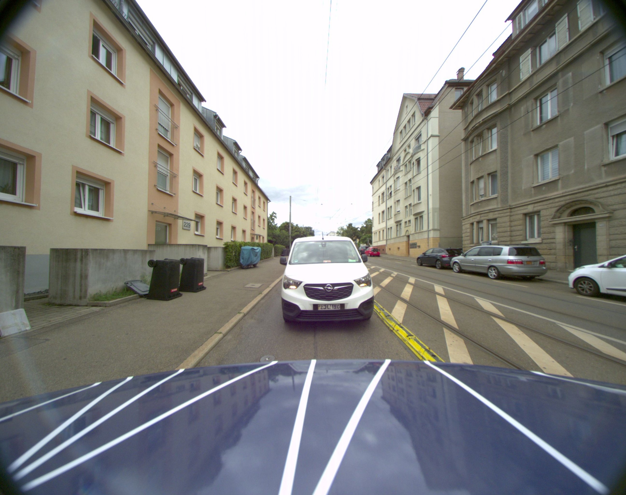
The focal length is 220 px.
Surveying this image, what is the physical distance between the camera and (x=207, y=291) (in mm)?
7509

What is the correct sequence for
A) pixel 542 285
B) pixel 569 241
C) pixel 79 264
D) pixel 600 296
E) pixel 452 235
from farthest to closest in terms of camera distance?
pixel 452 235 → pixel 569 241 → pixel 542 285 → pixel 600 296 → pixel 79 264

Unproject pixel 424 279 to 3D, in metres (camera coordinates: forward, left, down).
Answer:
(10.78, -5.40, 1.45)

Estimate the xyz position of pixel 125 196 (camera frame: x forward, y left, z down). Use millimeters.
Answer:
(8497, 7307, -2065)

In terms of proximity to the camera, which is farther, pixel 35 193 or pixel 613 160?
pixel 613 160

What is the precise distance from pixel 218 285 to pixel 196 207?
7218 millimetres

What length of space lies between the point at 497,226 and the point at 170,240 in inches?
806

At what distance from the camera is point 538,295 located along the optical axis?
725 cm

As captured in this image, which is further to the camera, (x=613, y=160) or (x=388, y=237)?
(x=388, y=237)

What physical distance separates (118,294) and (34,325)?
1.57 meters

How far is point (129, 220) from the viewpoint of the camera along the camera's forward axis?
342 inches

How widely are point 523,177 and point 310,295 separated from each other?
54.8ft

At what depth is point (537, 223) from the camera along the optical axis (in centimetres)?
1254

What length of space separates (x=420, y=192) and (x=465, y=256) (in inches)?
600

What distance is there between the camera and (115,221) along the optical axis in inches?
318

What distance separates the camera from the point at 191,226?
1303 cm

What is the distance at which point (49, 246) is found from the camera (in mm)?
6086

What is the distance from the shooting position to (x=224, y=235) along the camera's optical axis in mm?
17692

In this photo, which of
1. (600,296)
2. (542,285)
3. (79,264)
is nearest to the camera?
(79,264)

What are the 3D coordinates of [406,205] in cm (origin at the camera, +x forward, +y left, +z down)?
(2901, -1219, -585)

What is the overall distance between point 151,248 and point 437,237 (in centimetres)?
2340

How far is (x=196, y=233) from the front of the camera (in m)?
14.3

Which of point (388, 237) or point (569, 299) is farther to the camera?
point (388, 237)
